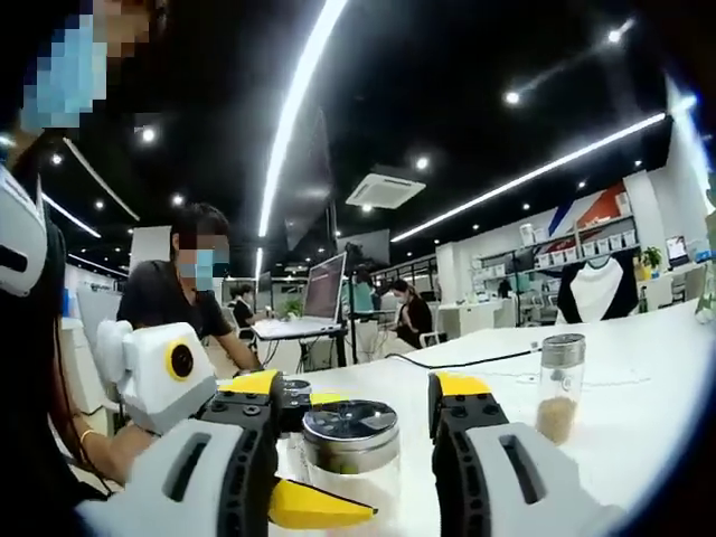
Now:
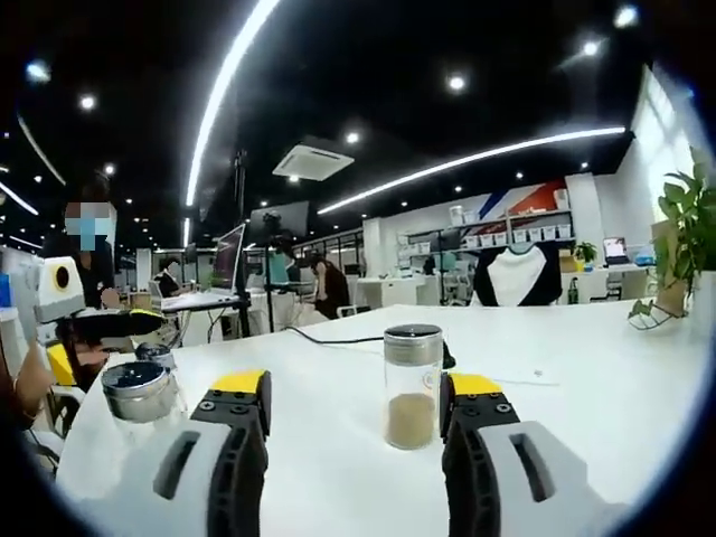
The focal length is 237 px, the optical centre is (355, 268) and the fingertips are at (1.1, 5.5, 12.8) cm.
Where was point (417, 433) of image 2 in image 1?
[558, 431]
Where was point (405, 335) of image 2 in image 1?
[559, 342]
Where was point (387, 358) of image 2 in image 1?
[544, 363]
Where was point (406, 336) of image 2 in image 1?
[560, 343]
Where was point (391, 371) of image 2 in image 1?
[543, 376]
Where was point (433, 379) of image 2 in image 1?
[571, 381]
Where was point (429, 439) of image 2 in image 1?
[565, 436]
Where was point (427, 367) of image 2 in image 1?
[574, 369]
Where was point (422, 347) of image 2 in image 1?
[573, 351]
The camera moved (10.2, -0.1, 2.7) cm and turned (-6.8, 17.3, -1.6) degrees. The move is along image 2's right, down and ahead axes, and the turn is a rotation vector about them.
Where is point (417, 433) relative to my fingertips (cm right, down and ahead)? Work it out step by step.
Match in image 1: (558, 431)
Lens distortion: too large to triangulate
Depth ≈ 17.7 cm
Right of the camera ≈ 5.9 cm
Down from the camera ≈ 15.6 cm
Offset = (right, down, depth) − fingertips = (5.9, 15.6, 17.7) − (1.1, 5.5, 12.8) = (4.8, 10.1, 4.9) cm
Would closing now pinch that exact spot? no
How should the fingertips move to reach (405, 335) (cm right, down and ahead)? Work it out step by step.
Match in image 1: (559, 342)
Lens distortion: too large to triangulate
Depth ≈ 19.3 cm
Right of the camera ≈ 4.3 cm
Down from the camera ≈ 5.7 cm
Offset = (right, down, depth) − fingertips = (4.3, 5.7, 19.3) − (1.1, 5.5, 12.8) = (3.2, 0.2, 6.5) cm
Would closing now pinch that exact spot? no
